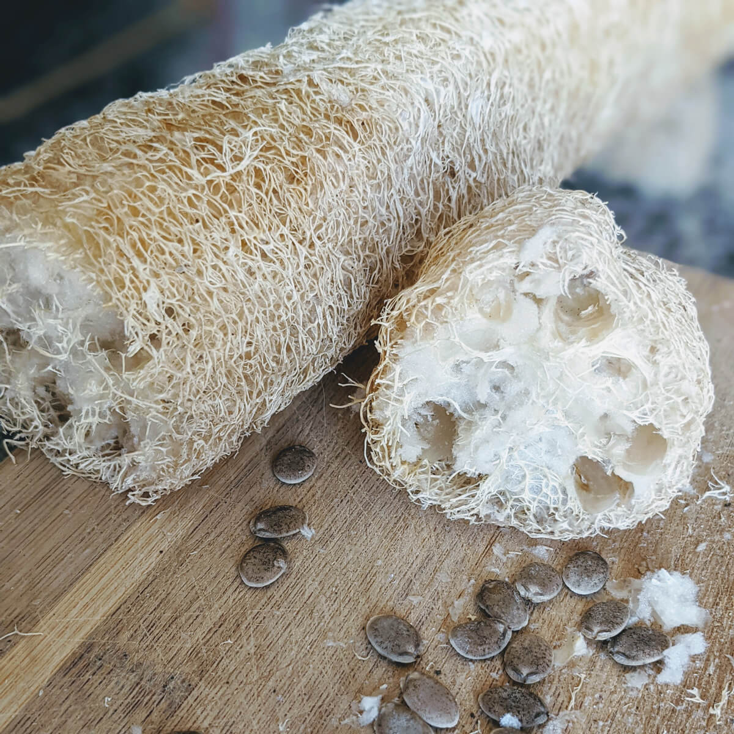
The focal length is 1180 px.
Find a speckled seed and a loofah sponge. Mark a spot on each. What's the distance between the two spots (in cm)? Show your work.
Speckled seed: pixel (514, 705), depth ~ 20.1 cm
Loofah sponge: pixel (541, 374), depth ~ 21.3 cm
Difference in the image plane ~ 5.7 cm
Depth difference = 21.3 - 20.1 = 1.2 cm
Straight-line distance = sqrt(difference in the image plane**2 + depth difference**2) = sqrt(5.7**2 + 1.2**2) = 5.8 cm
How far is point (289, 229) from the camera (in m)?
0.221
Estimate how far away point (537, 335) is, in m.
0.210
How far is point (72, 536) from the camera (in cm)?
22.6
